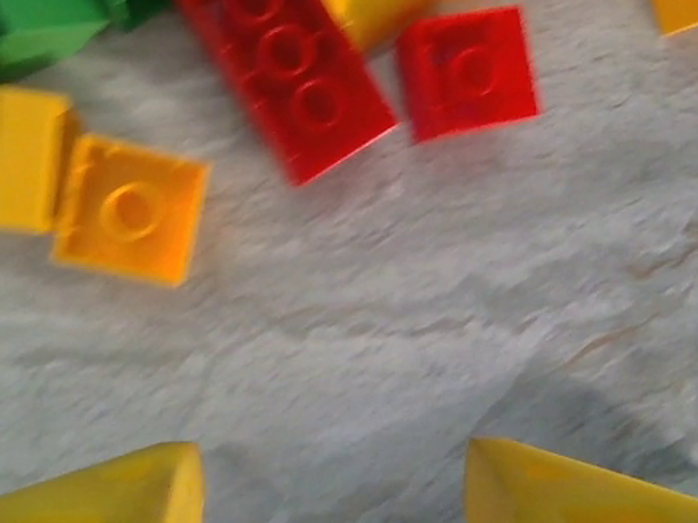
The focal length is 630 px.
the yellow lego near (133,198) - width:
3.2 centimeters
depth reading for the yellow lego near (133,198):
15.7 centimeters
